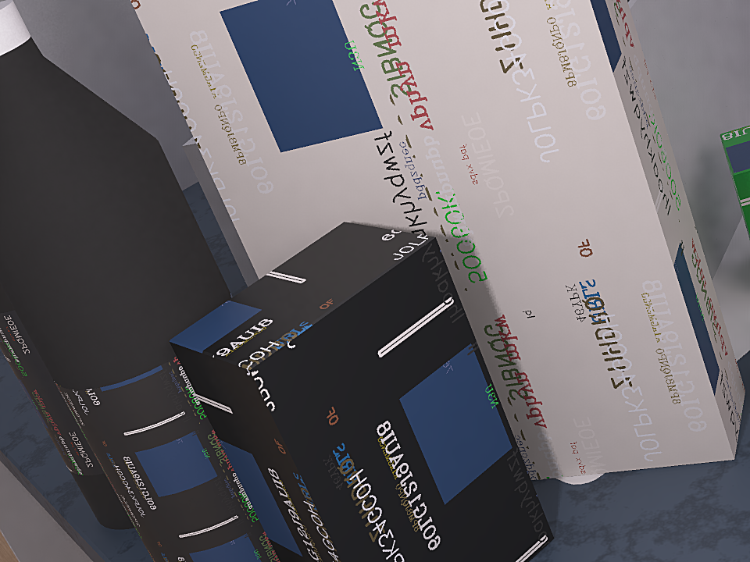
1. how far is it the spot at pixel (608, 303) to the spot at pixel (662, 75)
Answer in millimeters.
Approximately 193 millimeters.
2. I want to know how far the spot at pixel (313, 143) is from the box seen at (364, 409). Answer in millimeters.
About 132 millimeters, straight-line.
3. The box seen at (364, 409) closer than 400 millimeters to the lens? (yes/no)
No.
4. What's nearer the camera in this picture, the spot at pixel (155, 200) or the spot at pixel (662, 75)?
The spot at pixel (155, 200) is closer.
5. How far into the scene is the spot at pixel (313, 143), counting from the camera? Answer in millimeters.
Around 612 millimeters.
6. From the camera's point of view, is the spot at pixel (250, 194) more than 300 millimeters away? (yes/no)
Yes.
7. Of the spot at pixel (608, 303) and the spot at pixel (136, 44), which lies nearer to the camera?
It's the spot at pixel (608, 303).
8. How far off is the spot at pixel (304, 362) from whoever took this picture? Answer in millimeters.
It's about 531 millimeters away.
